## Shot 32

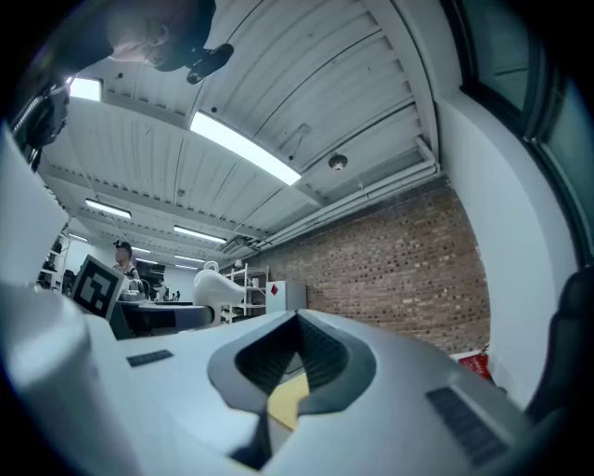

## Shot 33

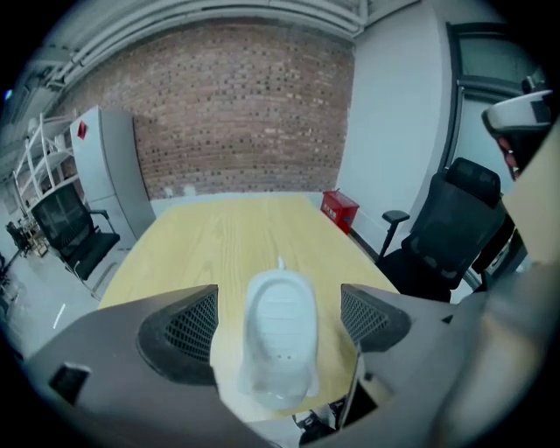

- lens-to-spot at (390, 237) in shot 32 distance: 169 cm
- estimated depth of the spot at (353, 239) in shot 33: 149 cm
